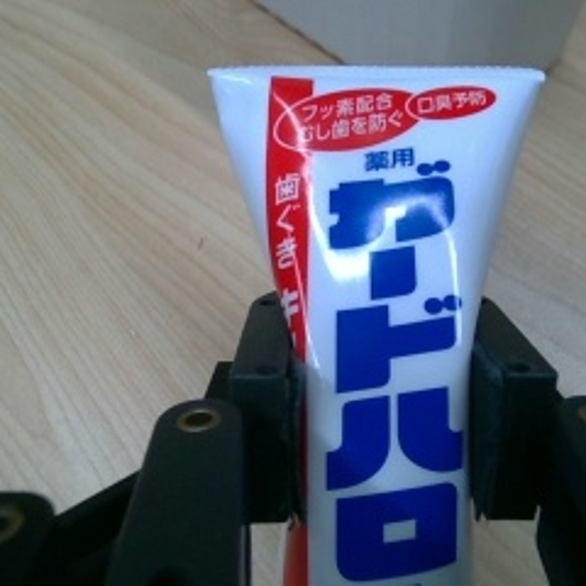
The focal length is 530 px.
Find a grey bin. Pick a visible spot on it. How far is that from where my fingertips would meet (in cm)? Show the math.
Where the fingertips would meet: pixel (365, 323), depth ≈ 11.2 cm
Grey bin: pixel (423, 25), depth ≈ 15.6 cm
Forward = object depth - fingertip depth = 15.6 - 11.2 = 4.4 cm
Right of the fingertips ≈ 2.1 cm
Down from the fingertips ≈ -8.5 cm
Distance = √(forward² + right² + down²) = √(4.4² + 2.1² + (-8.5)²) = 9.8 cm
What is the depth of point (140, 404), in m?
0.160
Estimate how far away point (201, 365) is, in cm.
16.4
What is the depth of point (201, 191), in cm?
18.9
